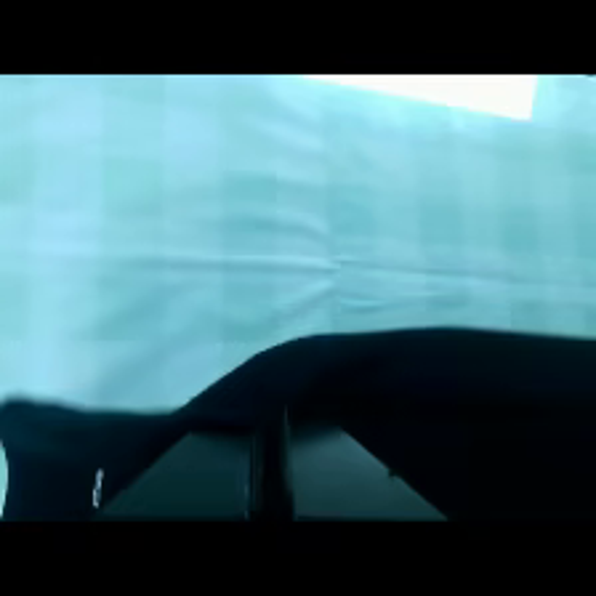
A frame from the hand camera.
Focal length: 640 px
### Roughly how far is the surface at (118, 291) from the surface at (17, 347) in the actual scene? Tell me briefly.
roughly 67 millimetres

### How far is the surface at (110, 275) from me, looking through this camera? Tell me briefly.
Depth: 394 millimetres.

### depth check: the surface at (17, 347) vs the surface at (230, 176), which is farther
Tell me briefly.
The surface at (230, 176) is the more distant one.

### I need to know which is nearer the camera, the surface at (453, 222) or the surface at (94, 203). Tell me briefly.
The nearer one is the surface at (94, 203).

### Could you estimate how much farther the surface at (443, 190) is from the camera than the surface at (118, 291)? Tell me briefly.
The surface at (443, 190) is 94 millimetres farther back.

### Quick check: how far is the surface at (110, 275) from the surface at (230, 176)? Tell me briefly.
I get 107 millimetres.

